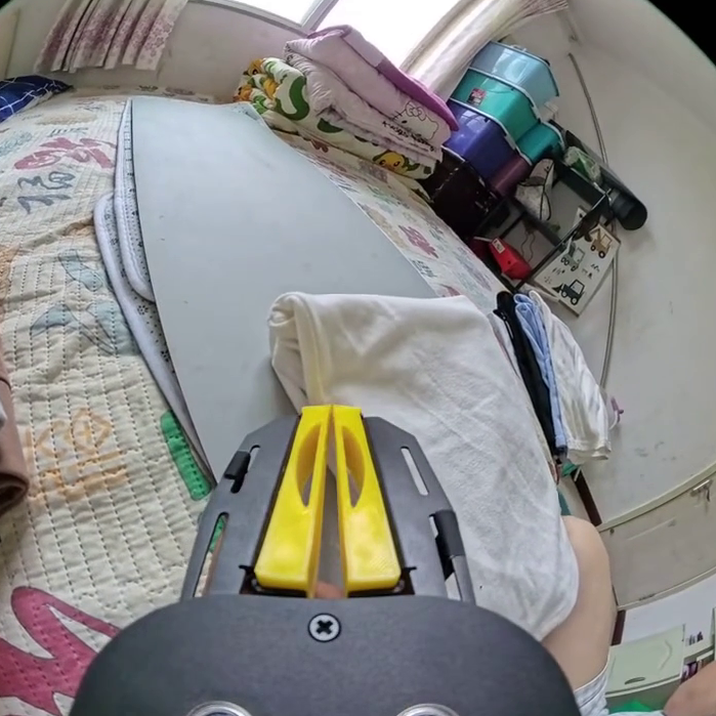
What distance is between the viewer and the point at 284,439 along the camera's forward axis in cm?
9.5

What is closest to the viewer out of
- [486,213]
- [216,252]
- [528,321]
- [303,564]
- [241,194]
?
[303,564]

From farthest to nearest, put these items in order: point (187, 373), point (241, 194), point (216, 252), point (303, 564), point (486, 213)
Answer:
point (486, 213) → point (241, 194) → point (216, 252) → point (187, 373) → point (303, 564)

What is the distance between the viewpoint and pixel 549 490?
10.90 inches

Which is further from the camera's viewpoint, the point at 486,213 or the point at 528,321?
the point at 486,213

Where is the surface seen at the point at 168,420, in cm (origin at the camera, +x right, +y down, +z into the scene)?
(-13.5, 4.1, 17.4)

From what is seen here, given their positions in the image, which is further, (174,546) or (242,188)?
(242,188)

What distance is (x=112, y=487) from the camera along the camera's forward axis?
127 millimetres

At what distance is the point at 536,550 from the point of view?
209mm

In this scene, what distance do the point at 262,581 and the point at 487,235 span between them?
2.772 metres

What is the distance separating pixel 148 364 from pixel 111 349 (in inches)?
1.58

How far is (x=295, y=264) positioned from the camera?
0.350 m

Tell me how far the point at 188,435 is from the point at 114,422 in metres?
0.057

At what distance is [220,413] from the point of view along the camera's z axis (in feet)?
0.604

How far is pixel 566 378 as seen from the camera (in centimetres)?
59.9

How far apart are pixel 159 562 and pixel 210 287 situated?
0.765ft

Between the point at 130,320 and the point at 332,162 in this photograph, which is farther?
the point at 332,162

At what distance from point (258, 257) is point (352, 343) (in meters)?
0.188

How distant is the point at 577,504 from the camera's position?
1.889 m

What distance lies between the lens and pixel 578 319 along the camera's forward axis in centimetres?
200.6

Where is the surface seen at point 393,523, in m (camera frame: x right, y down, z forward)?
(0.010, 0.044, 0.068)

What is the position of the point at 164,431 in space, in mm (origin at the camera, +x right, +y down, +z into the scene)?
(-135, 48, 168)

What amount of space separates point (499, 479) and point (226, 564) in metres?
0.237
